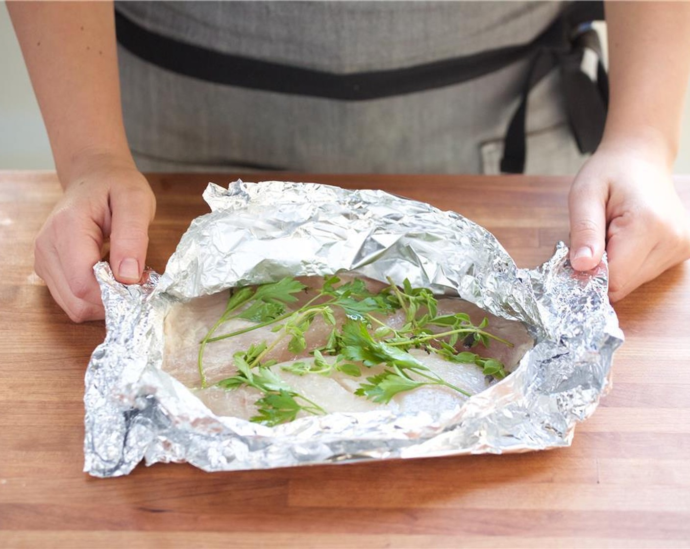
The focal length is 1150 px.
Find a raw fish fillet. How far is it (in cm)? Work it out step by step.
Location: (320, 385)
Edge pixels: (165, 352), (516, 363)
Span in pixels = √((516 − 165)² + (363 − 352)²) = 351 px
Physical span ≈ 20.7 cm
Depth = focal length × physical span ÷ span in pixels = 1150 × 20.7 ÷ 351 = 67.8 cm
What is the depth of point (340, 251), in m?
0.745
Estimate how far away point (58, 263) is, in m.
0.724
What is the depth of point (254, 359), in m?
0.676
